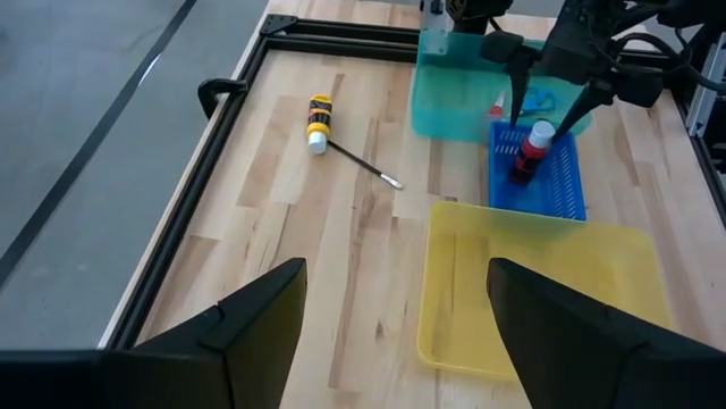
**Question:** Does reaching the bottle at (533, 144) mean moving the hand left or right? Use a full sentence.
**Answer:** With respect to the fingers, the bottle at (533, 144) is located on the right.

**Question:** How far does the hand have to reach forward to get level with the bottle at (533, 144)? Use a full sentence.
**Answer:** The forward offset of the bottle at (533, 144) from the gripper's fingertips along the gripper's pointing direction is 371 mm.

